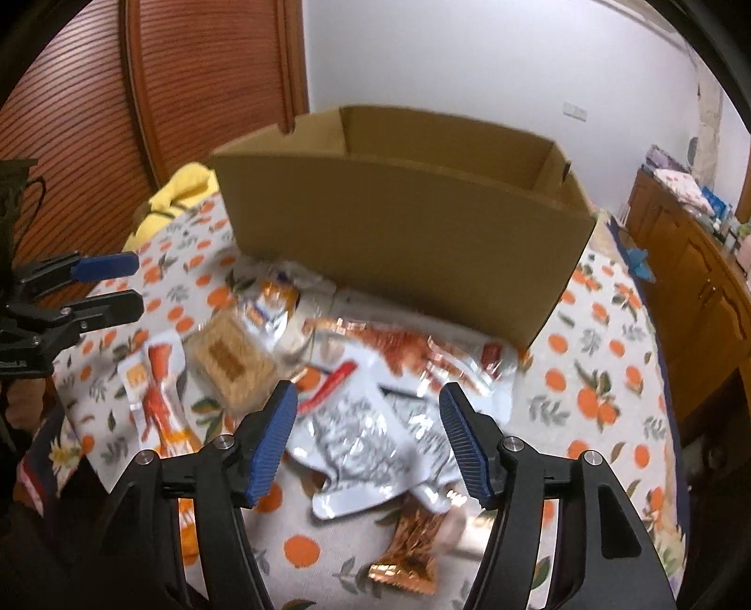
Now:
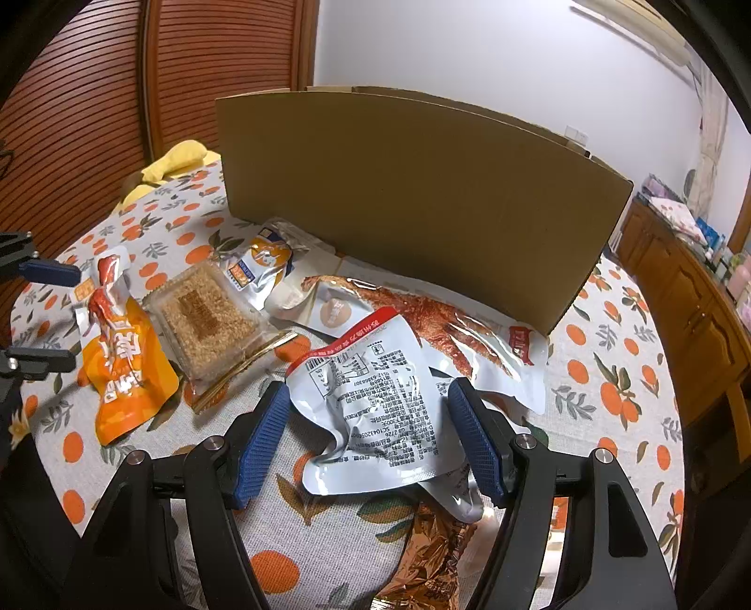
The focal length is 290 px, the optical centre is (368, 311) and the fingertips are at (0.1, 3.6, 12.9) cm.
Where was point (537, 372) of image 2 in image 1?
[504, 387]
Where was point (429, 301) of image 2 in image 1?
[408, 334]
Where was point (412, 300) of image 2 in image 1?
[394, 334]
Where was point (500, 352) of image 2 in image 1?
[469, 373]
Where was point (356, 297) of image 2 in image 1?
[347, 336]
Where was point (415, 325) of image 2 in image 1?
[396, 356]
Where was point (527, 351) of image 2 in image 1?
[497, 367]
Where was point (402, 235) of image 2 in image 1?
[387, 272]
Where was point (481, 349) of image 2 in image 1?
[453, 371]
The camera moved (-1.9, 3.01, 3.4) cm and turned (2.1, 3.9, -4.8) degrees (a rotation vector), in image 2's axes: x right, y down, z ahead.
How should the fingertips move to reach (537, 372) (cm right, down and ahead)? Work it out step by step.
Same point in image 1: (504, 387)
Lens distortion: too large to triangulate
Depth by eye ≈ 14.0 cm
Right of the camera ≈ 9.5 cm
Down from the camera ≈ 3.4 cm
From the fingertips = (right, down, depth) - fingertips = (9.5, 3.4, 14.0) - (0.1, 3.6, 12.9) = (9.4, -0.2, 1.1) cm
Between the fingers? no
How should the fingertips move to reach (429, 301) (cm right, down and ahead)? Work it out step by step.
Same point in image 1: (408, 334)
Lens distortion: small
With the camera's turn undone = (408, 334) rotated by (-2.1, -3.9, 4.8) degrees = (386, 347)
Shift in y = 347 - 301 = 46 px
Pixels from centre = 347 - 311 = 36 px
Depth = (focal length · move down - pixels from centre · move ahead) / shift = (290 · 3.01 - 36 · 3.4) / 46 = (872.9 - 122.4) / 46 = 750.5 / 46 = 16.3 cm
Right of the camera = (x - centre x) · depth / focal length = (429 - 368) · 16.3 / 290 = 3.4 cm
Down from the camera = (y - centre y) · depth / focal length = (301 - 311) · 16.3 / 290 = -0.6 cm
From the fingertips = (right, down, depth) - fingertips = (3.4, -0.6, 16.3) - (0.1, 3.6, 12.9) = (3.3, -4.2, 3.4) cm
Between the fingers? no
